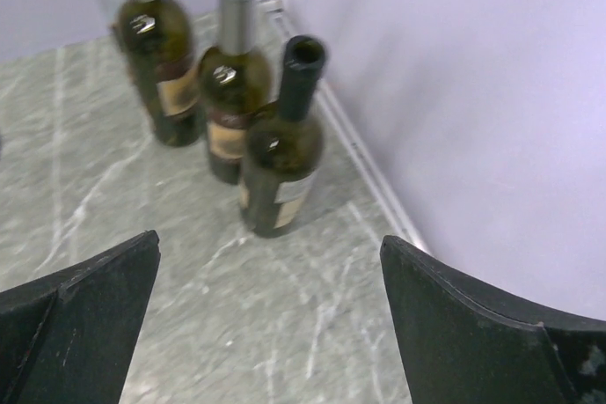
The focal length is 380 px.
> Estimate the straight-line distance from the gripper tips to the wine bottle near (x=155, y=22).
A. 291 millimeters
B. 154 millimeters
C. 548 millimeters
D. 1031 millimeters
A
